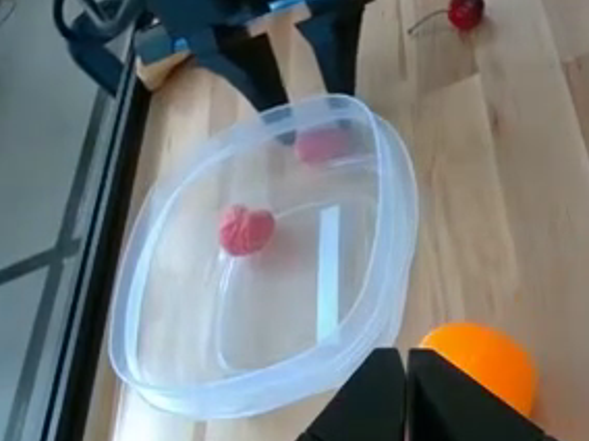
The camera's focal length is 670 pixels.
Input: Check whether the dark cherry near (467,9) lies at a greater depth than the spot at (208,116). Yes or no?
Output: No.
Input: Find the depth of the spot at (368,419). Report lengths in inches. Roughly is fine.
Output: I'd estimate 3 inches.
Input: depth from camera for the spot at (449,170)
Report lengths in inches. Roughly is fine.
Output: I'd estimate 14 inches.
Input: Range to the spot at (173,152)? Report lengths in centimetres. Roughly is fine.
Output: Estimated at 52 centimetres.
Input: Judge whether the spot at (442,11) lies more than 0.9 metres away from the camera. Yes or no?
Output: No.
